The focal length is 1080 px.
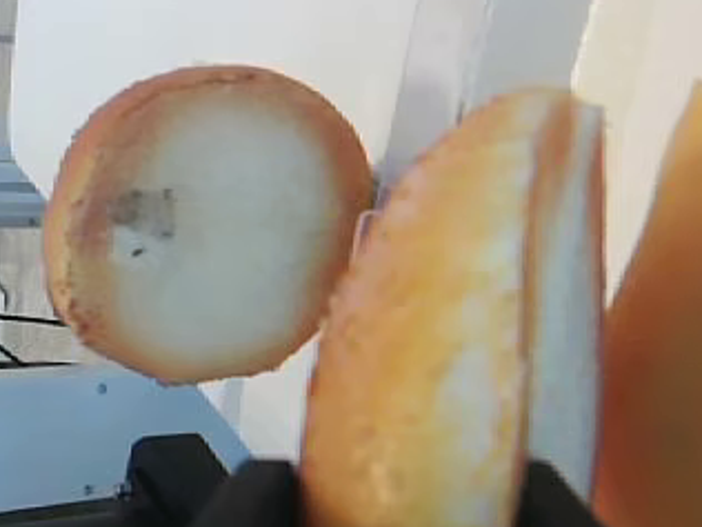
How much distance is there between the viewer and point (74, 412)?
959 millimetres

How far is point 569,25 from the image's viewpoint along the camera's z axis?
0.859 ft

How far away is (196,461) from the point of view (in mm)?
478

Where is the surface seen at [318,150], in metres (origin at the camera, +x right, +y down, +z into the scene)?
(-0.009, -0.032, 0.309)

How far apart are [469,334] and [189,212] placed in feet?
0.67

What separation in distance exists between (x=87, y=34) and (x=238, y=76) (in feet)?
0.99

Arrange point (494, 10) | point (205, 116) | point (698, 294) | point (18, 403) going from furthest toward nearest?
point (18, 403), point (205, 116), point (494, 10), point (698, 294)

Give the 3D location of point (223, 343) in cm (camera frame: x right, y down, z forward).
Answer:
(-3.7, 2.3, 31.8)

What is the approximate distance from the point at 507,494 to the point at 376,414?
0.01 meters

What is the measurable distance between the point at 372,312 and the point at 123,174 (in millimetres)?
188

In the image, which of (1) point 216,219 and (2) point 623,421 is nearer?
(2) point 623,421

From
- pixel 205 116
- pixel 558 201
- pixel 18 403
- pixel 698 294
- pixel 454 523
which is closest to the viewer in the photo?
pixel 454 523

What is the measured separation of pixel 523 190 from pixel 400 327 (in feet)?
0.06

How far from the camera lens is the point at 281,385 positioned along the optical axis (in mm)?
409

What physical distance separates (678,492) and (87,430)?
0.86 meters

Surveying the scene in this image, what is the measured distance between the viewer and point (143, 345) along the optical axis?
30.5 centimetres

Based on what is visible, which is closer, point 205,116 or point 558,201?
point 558,201

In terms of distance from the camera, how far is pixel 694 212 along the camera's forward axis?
0.17 meters

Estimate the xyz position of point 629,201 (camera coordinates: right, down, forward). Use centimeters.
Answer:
(6.5, -1.5, 25.2)

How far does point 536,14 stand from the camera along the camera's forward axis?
26.0cm

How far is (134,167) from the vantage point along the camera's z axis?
287 millimetres

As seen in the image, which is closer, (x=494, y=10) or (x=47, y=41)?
(x=494, y=10)

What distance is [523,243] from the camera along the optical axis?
0.11m
